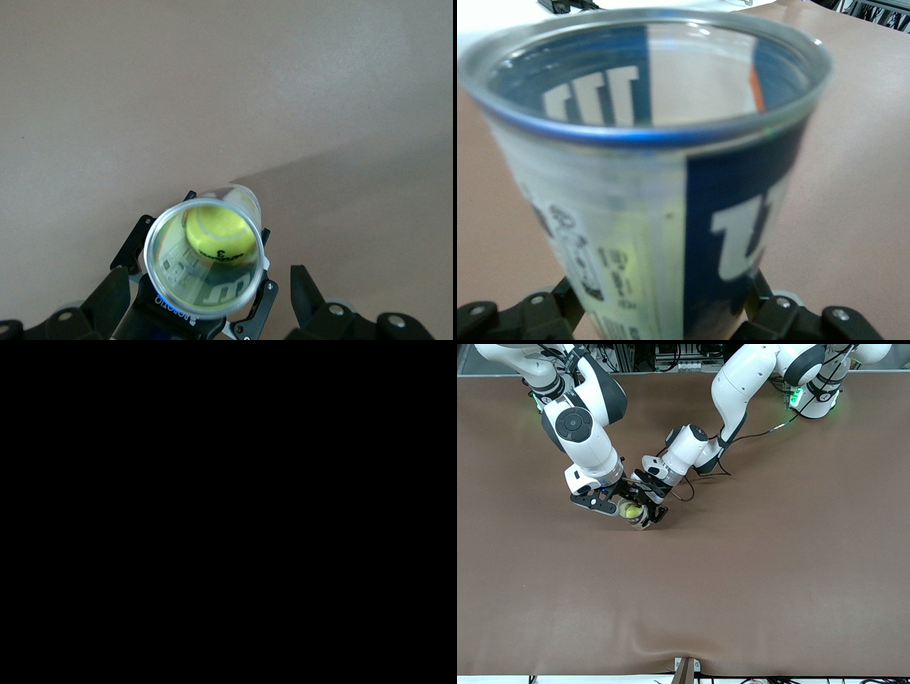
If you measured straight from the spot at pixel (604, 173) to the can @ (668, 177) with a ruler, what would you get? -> It comes to 0.8in.
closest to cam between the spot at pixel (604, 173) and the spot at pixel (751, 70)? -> The spot at pixel (604, 173), by the look of it.
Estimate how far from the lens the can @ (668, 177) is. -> Maybe 3.3in.
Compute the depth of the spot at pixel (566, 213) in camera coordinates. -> It's 3.4in away.
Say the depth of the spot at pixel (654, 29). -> Estimated at 6.3in.
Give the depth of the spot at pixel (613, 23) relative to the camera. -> Estimated at 5.8in.
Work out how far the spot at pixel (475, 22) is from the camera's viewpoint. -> Around 23.0in.
